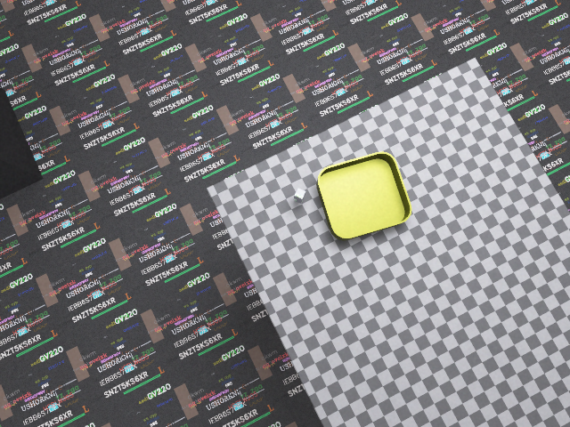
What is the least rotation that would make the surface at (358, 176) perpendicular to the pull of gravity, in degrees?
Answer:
0
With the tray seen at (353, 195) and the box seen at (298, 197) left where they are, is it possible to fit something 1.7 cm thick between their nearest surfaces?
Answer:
yes
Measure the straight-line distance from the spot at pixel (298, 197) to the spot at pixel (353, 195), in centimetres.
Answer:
13.5
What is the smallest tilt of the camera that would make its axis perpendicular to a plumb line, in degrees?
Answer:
81
